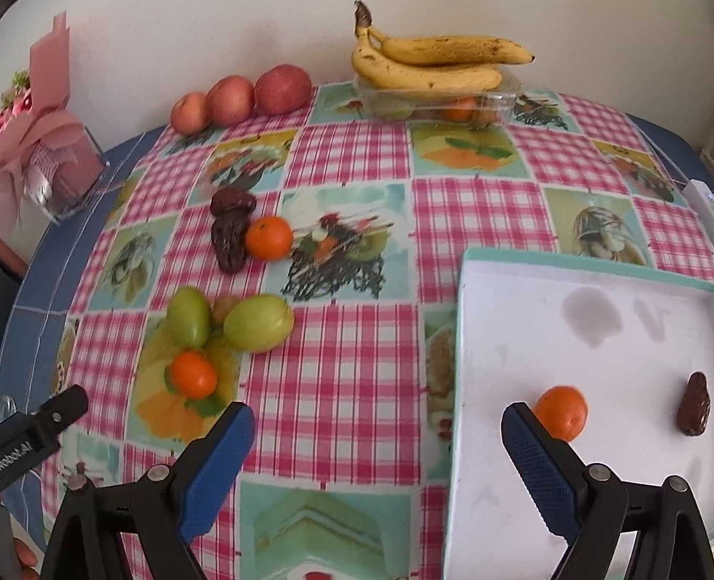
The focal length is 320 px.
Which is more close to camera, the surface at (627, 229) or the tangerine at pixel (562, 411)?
The tangerine at pixel (562, 411)
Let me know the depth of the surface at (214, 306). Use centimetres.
22.7 cm
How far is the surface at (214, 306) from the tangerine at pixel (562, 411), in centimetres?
24.6 cm
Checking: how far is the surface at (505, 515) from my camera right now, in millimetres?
145 mm
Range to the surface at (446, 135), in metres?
0.317 m
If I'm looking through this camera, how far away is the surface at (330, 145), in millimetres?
327 mm
